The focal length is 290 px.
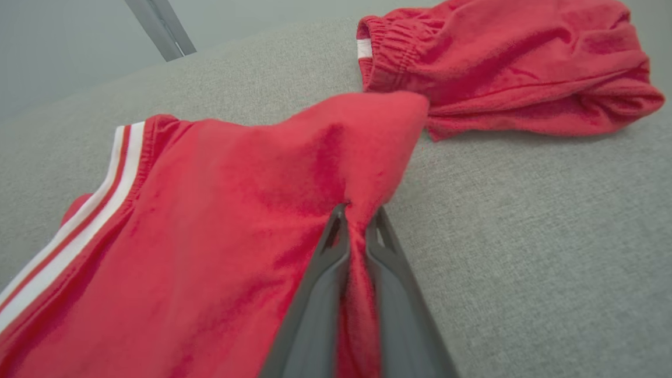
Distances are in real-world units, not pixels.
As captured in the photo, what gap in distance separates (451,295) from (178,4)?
746mm

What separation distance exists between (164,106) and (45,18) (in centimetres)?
56.1

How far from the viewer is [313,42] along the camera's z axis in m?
0.309

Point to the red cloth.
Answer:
[236,212]

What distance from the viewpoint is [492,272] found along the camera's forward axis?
0.130 metres

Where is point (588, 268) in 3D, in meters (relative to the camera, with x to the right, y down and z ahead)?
(0.112, 0.035, 0.121)

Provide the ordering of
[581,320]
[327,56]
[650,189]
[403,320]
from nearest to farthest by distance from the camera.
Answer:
[403,320] < [581,320] < [650,189] < [327,56]

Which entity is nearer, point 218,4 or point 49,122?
point 49,122

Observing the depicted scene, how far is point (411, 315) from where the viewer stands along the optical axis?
61 mm

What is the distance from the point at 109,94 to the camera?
337 mm

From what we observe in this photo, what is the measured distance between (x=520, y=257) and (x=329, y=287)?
106 mm

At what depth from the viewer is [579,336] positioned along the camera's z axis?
10.9 cm

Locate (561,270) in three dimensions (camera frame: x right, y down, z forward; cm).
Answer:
(10.1, 3.7, 12.3)

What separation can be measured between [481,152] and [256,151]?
13.0 centimetres

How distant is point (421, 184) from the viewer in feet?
0.544

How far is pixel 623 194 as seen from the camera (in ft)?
0.446

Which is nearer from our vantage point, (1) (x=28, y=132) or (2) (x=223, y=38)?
(1) (x=28, y=132)

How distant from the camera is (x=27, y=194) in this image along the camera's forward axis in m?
0.232
